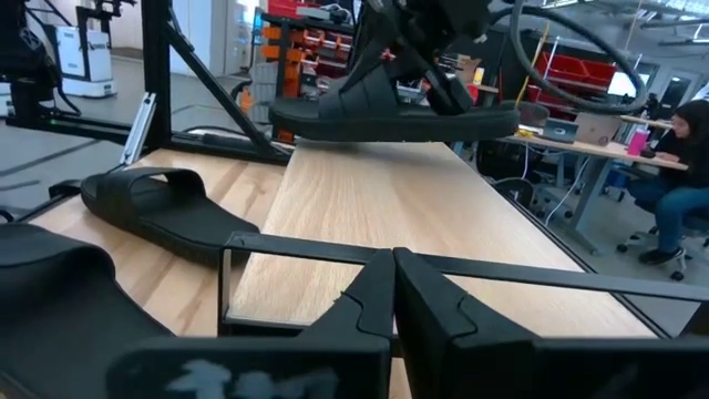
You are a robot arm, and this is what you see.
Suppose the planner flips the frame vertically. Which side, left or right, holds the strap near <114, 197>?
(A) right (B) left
B

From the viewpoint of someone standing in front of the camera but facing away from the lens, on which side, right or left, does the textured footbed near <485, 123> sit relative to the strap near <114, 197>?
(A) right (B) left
A

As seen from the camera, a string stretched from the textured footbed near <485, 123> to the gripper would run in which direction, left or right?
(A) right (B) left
B

